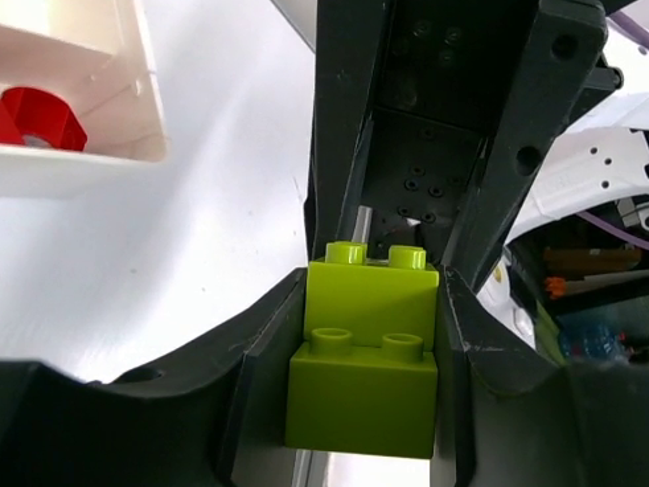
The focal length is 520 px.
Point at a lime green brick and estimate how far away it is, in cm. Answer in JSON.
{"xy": [370, 298], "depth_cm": 12.5}
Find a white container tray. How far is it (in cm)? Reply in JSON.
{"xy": [50, 13], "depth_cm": 37.5}
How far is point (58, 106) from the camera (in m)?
0.31
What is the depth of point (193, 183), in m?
0.45
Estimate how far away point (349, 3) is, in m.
0.15
